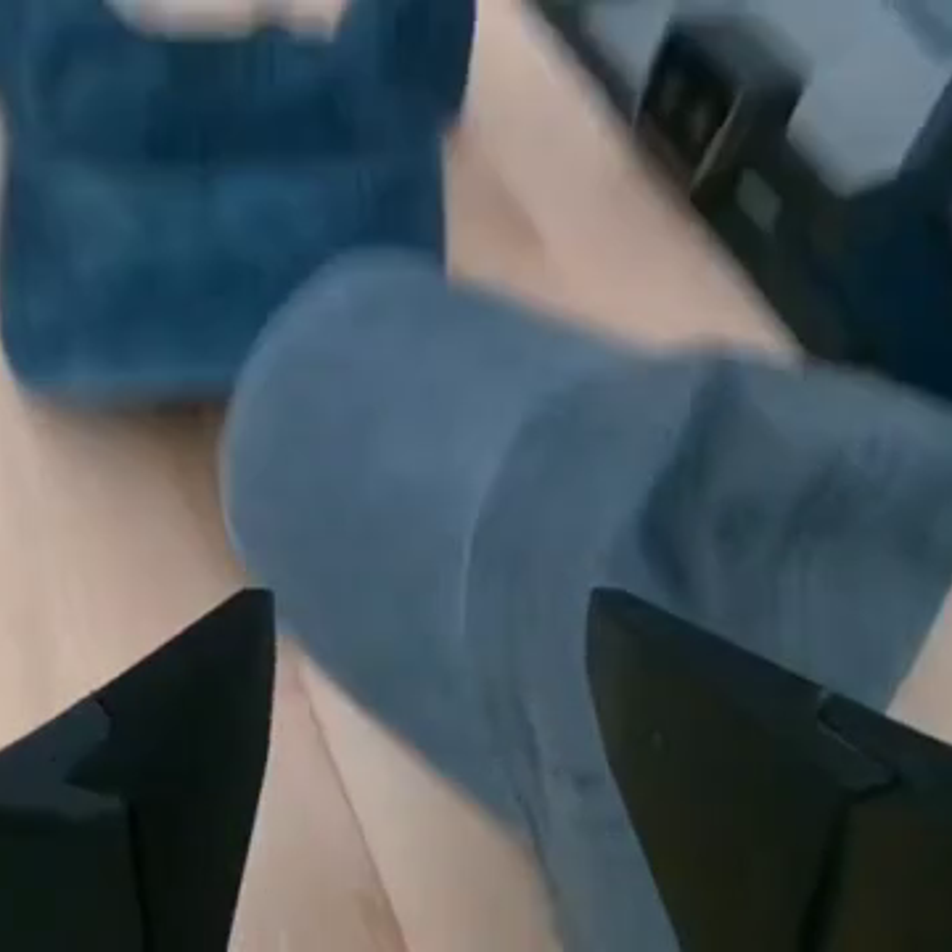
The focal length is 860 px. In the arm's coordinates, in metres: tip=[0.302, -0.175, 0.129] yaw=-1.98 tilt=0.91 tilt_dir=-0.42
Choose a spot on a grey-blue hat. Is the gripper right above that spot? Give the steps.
Grey-blue hat: at (564, 503)
Where the gripper would land: (394, 830)
Gap right in the image ≈ 0.040 m
Gap up in the image ≈ 0.065 m
Image right, in the arm's axes = (cos(yaw), sin(yaw)) = (cos(-1.98), sin(-1.98)) = (-0.398, -0.917)
Image up, in the arm's axes = (-sin(yaw), cos(yaw)) = (0.917, -0.398)
Move = gap right · image right + gap up · image up = 0.040 · (-0.398, -0.917) + 0.065 · (0.917, -0.398) = (0.044, -0.063) m
New position = tip + move = (0.302, -0.175) + (0.044, -0.063) = (0.346, -0.238) m
Distance to move = √(0.044² + (-0.063)²) = 0.077 m
Lined up (within 0.02 m)? 0.077 ≥ 0.02, so no
